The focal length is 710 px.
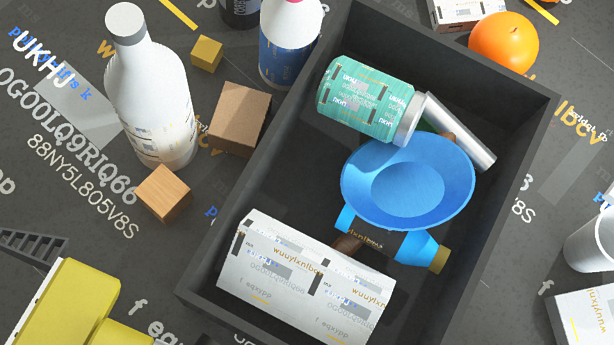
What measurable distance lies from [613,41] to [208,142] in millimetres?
543

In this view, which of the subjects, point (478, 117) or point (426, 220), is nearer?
point (426, 220)

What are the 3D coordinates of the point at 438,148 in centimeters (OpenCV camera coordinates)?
(14.5, -2.6, 78.4)

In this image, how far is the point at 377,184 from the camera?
2.550 feet

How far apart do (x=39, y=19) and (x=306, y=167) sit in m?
0.379

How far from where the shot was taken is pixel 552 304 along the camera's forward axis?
0.810 meters

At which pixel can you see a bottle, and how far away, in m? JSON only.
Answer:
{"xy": [149, 92], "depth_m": 0.639}

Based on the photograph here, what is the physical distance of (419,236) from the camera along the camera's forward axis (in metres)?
0.752

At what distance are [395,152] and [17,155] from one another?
1.437 ft

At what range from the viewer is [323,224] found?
0.832m

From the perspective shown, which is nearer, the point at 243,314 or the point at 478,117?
the point at 243,314

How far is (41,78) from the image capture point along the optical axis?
858 mm

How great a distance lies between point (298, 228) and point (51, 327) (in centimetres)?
30.2

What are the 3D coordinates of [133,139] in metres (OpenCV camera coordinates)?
(-0.182, -0.035, 0.747)

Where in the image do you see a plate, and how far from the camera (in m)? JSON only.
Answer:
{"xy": [408, 182], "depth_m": 0.773}

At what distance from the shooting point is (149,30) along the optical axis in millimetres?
887

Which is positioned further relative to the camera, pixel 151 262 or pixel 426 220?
pixel 151 262

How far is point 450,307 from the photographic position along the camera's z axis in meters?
0.727

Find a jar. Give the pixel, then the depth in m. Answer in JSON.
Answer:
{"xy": [370, 101], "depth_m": 0.743}

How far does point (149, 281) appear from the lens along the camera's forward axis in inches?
31.56

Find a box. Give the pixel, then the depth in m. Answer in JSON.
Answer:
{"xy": [304, 282], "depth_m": 0.729}
